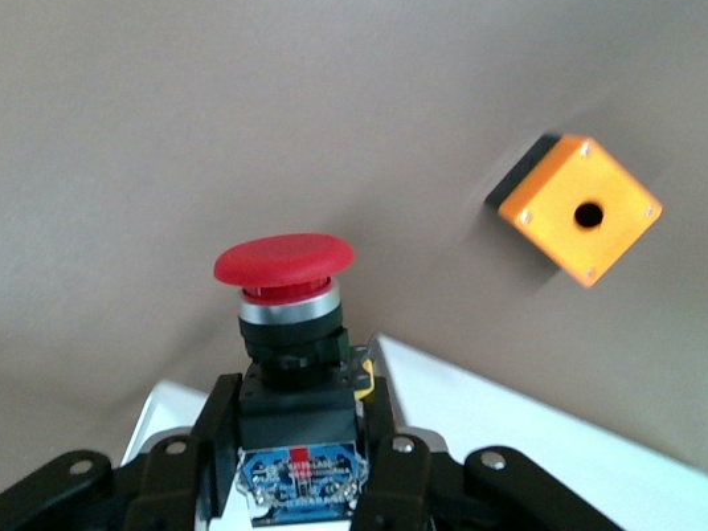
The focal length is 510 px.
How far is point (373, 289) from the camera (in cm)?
41.9
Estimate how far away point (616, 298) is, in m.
0.431
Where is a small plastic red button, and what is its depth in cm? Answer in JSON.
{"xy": [281, 269], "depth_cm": 13.5}
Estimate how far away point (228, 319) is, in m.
0.420
